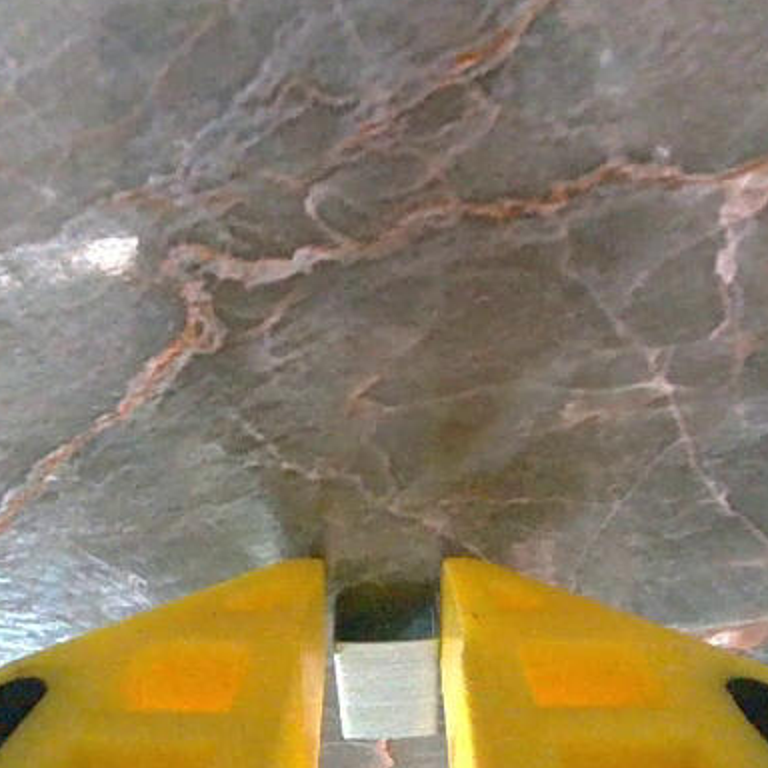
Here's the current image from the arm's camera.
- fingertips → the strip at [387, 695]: 1.3 cm.
